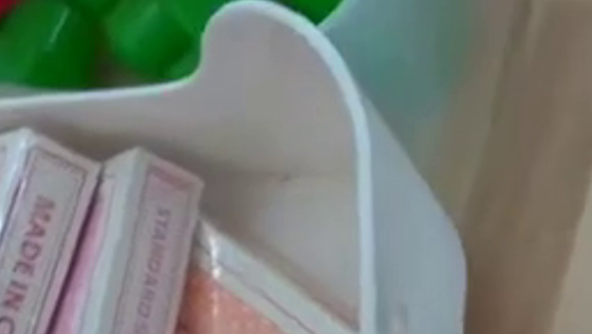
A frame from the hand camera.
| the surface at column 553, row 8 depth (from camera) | 20.3 cm. |
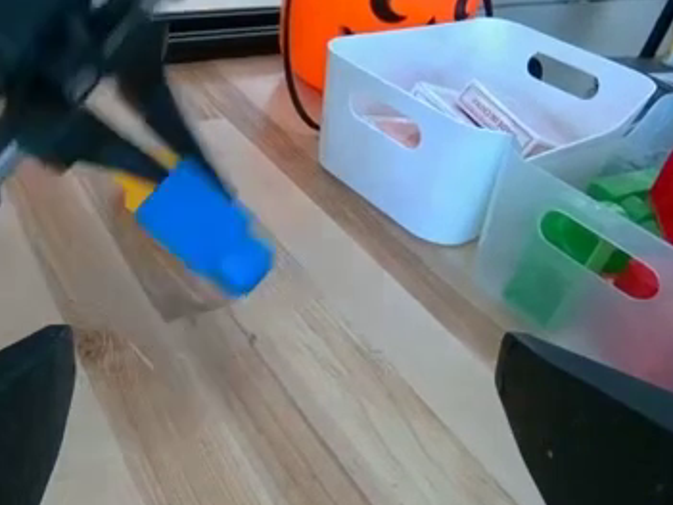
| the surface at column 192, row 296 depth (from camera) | 30.9 cm. |
